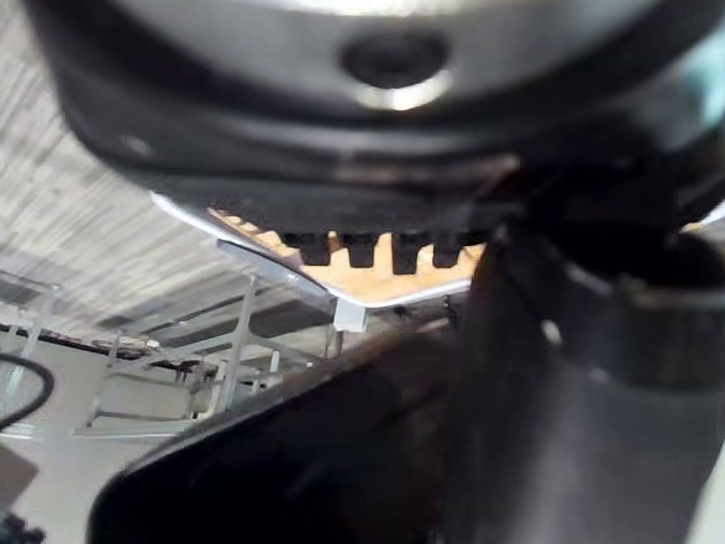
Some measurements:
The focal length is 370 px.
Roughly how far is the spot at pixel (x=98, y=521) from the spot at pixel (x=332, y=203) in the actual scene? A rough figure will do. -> Approximately 15 cm
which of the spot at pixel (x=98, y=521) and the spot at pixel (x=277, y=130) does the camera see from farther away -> The spot at pixel (x=98, y=521)
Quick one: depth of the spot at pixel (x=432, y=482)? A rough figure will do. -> Approximately 12 cm
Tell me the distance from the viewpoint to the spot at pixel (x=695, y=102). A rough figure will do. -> Approximately 8 cm
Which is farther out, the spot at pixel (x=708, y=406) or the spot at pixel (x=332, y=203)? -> The spot at pixel (x=332, y=203)
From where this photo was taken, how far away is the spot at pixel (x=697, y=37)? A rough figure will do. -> Approximately 6 cm
